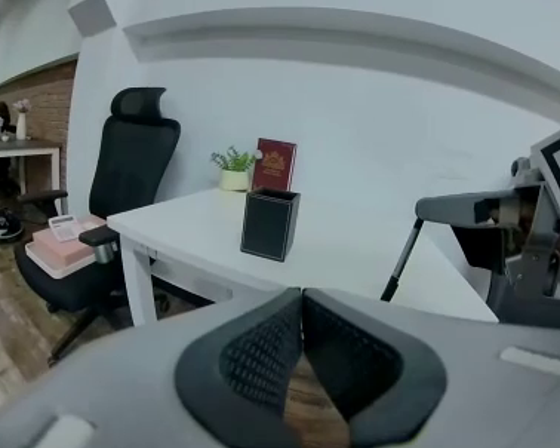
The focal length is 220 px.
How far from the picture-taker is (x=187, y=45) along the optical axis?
2.841ft

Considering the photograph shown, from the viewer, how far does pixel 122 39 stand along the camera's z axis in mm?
820

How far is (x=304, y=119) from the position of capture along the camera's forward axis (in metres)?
0.835

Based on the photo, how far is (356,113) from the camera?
77.4cm

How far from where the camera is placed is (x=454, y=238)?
791mm

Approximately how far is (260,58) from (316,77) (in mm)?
272

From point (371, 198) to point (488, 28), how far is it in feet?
2.660

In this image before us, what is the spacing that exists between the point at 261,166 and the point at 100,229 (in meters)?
0.607

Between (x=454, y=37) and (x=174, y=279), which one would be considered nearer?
(x=454, y=37)

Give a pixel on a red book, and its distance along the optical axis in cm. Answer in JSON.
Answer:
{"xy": [273, 163], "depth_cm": 85.3}

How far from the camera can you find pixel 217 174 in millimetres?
1011

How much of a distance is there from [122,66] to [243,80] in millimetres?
745

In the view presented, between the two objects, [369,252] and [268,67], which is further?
[268,67]

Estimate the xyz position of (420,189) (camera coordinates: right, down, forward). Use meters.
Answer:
(0.563, -0.125, 0.792)

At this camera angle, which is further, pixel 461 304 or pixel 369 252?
pixel 369 252

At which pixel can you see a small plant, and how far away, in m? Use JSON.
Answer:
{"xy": [230, 160], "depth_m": 0.892}

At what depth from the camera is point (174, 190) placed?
110.6 cm

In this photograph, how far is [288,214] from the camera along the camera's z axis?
0.391 metres

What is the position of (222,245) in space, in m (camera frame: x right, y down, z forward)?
(-0.116, 0.045, 0.457)
